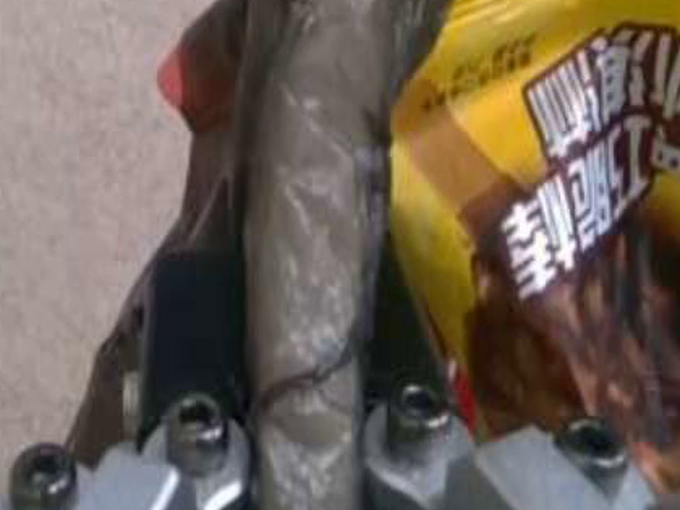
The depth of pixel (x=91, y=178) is 0.565 m.
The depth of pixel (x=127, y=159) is 0.584 m.
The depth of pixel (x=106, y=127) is 0.594 m.
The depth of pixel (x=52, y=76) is 0.601 m.
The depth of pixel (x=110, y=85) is 0.618 m.
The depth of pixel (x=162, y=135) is 0.608 m.
